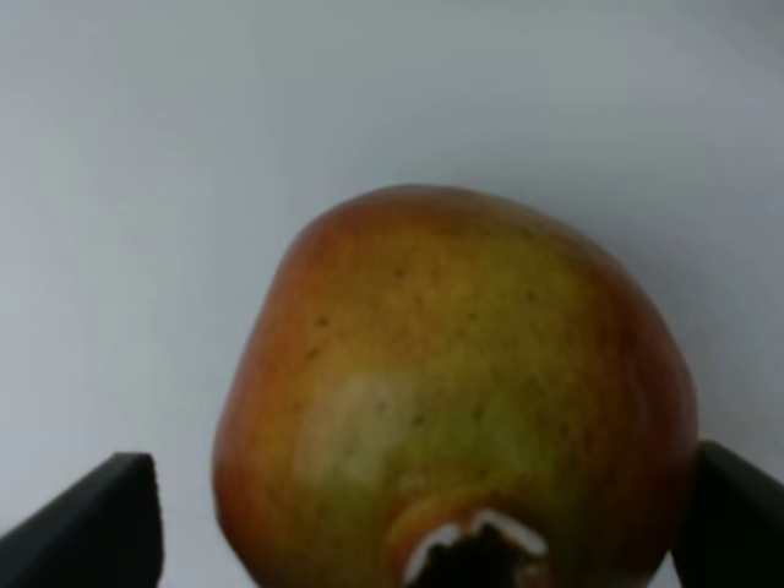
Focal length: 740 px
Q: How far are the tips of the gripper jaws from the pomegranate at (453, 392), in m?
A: 0.036
